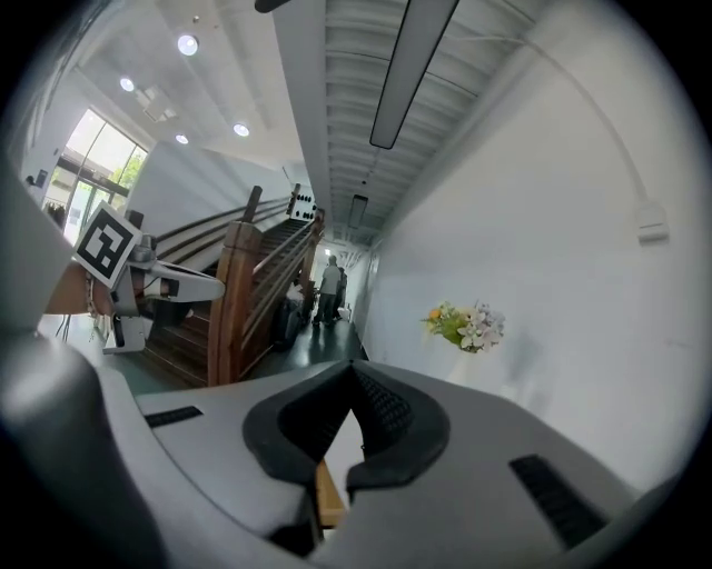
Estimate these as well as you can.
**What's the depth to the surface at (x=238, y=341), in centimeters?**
Somewhere near 90.9 centimeters.

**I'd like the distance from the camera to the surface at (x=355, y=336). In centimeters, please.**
Depth: 353.5 centimeters.

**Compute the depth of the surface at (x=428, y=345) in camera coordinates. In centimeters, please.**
Looks like 102.5 centimeters.

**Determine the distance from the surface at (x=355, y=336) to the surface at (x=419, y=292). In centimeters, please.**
My estimate is 252.5 centimeters.

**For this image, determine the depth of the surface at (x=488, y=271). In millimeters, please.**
Around 661 millimeters.

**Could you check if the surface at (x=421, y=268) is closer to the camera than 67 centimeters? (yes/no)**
No

